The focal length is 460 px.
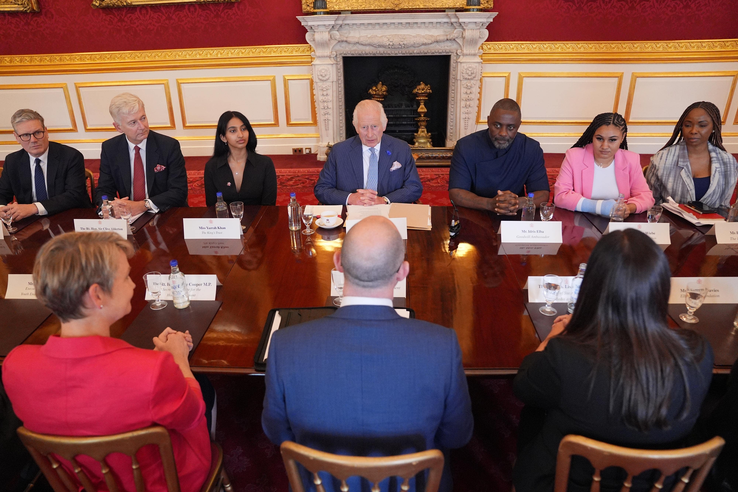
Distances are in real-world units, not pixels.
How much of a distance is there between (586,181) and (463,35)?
10.4ft

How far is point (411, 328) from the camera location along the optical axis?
3.56 ft

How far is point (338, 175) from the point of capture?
9.66ft

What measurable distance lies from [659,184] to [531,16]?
126 inches

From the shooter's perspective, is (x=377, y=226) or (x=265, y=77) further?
(x=265, y=77)

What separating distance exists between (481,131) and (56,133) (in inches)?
224

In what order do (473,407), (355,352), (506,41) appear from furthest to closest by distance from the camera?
(506,41)
(473,407)
(355,352)

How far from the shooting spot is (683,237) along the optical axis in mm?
2162

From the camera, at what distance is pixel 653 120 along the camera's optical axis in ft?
18.3

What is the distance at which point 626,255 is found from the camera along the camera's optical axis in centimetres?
107

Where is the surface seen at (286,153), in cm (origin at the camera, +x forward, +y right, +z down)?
(598, -107, -121)

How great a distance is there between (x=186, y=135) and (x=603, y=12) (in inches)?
203

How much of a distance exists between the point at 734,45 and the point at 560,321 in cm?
561

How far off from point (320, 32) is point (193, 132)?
2.10 metres

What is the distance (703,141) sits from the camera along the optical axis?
2.70 meters

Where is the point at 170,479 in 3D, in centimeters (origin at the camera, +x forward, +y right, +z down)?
(116, -50, 59)

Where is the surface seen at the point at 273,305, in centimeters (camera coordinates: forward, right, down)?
(167, -35, 22)

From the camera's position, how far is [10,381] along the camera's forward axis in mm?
1099

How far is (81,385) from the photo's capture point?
1.07 m

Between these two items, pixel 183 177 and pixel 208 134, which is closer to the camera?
pixel 183 177

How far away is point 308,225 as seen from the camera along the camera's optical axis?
2.29 metres

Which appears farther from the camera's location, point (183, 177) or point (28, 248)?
point (183, 177)

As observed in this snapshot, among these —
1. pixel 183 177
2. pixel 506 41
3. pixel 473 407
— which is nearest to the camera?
pixel 473 407
